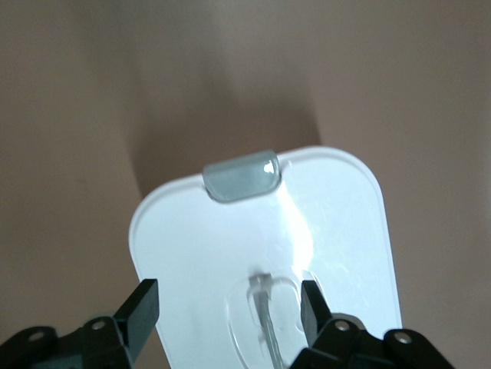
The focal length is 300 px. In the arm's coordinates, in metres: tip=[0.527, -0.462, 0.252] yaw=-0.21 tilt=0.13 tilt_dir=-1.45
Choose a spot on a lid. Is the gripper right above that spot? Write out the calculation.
Lid: pixel (229, 253)
Where the gripper would land: (231, 234)
Offset right in the image ~ -0.003 m
Offset up in the image ~ -0.019 m
Image right, in the arm's axes = (cos(yaw), sin(yaw)) = (cos(-0.21), sin(-0.21)) = (0.978, -0.208)
Image up, in the arm's axes = (-sin(yaw), cos(yaw)) = (0.208, 0.978)
Move = offset right * image right + offset up * image up = -0.003 * (0.978, -0.208) + (-0.019) * (0.208, 0.978) = (-0.007, -0.018) m
Goal = tip + move = (0.527, -0.462) + (-0.007, -0.018) = (0.520, -0.480) m
Distance to move = sqrt((-0.007)**2 + (-0.018)**2) = 0.019 m
Lined up (within 0.02 m)? 0.019 < 0.02, so yes
